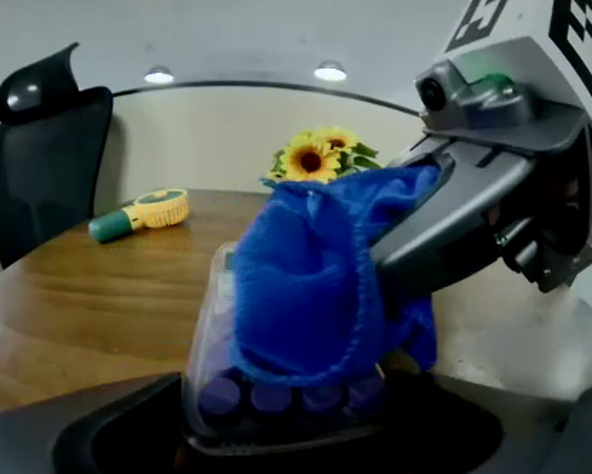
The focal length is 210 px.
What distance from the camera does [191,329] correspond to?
0.418 ft

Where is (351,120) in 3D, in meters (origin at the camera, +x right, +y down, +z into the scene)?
(0.135, -0.287, 0.500)

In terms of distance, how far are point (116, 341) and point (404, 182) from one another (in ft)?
0.664

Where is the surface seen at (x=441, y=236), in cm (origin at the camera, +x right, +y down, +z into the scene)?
(5.2, -0.2, 6.9)

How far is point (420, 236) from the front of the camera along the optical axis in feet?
0.244

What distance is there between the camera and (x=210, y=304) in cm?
12.5

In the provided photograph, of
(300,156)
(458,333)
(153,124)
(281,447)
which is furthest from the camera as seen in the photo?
(153,124)

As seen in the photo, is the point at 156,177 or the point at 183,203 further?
the point at 156,177

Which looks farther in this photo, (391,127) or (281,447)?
(391,127)

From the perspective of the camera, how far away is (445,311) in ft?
0.585

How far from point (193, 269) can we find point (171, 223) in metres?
0.128

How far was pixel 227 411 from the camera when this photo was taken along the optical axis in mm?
60

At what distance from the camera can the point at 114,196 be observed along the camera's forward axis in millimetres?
532

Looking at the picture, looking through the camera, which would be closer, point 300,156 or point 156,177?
point 300,156

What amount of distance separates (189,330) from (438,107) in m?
0.201

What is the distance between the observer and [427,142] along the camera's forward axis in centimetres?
12.4

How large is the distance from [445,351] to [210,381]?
166 millimetres

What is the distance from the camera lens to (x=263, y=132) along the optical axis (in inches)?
19.88

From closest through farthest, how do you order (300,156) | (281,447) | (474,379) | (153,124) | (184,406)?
(281,447) → (184,406) → (474,379) → (300,156) → (153,124)

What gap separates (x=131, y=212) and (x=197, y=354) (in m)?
0.240

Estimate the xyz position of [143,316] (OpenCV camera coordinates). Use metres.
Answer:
(-0.112, 0.055, 0.129)

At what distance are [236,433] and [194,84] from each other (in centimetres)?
64.7

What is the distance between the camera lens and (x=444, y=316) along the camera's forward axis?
17.3cm
